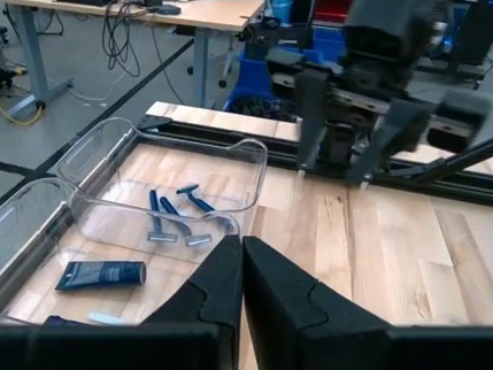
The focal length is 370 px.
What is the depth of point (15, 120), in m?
2.469
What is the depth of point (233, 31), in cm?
176.6
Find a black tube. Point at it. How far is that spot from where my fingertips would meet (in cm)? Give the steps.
Where the fingertips would meet: pixel (243, 255), depth ≈ 11.0 cm
Black tube: pixel (102, 276), depth ≈ 43.1 cm
Forward = object depth - fingertip depth = 43.1 - 11.0 = 32.1 cm
Right of the fingertips ≈ -13.3 cm
Down from the fingertips ≈ 8.1 cm
Distance = √(forward² + right² + down²) = √(32.1² + (-13.3)² + 8.1²) = 35.7 cm
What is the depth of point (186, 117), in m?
0.793
